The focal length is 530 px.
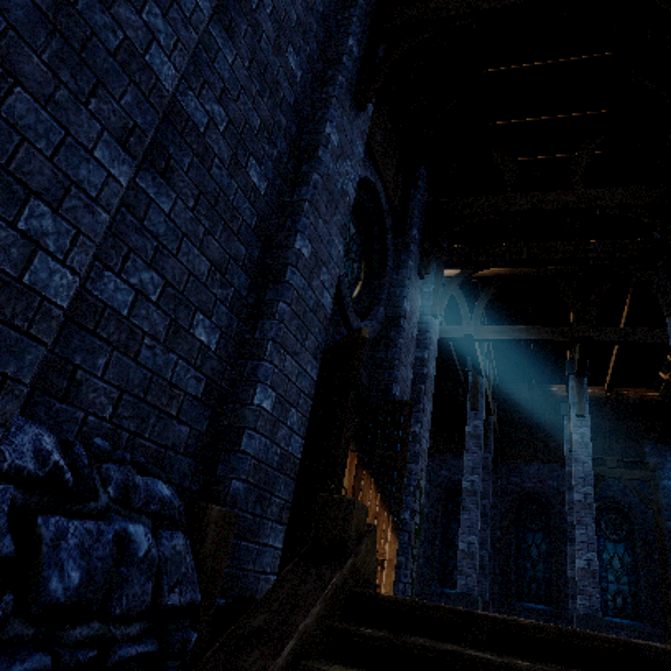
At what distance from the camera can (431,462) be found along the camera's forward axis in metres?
24.0

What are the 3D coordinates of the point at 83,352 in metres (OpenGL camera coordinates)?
(-1.38, -0.08, -3.00)

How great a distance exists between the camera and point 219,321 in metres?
4.20

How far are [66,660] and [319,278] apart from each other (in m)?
3.64

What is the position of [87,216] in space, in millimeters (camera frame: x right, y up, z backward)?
(-1213, 600, -2604)

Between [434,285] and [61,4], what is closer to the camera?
[61,4]

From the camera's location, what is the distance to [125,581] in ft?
8.80

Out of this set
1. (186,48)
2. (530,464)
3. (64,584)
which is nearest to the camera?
(64,584)

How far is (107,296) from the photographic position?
123 inches

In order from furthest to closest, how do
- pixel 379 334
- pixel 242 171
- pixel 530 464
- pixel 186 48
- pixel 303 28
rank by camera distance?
pixel 530 464 > pixel 379 334 > pixel 303 28 > pixel 242 171 > pixel 186 48

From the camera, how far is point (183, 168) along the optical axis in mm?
3697

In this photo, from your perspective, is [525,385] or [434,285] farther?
[525,385]

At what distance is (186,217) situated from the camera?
12.3ft

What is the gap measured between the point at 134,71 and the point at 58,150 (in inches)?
29.0

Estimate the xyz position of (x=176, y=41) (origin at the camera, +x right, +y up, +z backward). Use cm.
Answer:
(-98, 182, -313)

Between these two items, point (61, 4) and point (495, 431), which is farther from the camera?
point (495, 431)

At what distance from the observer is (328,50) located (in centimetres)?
606

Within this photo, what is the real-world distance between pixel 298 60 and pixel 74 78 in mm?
3432

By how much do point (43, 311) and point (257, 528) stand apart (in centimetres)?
256

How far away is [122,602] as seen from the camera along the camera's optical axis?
264 cm

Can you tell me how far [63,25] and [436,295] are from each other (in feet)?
30.2

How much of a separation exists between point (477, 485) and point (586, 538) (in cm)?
303

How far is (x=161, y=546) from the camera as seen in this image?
305cm
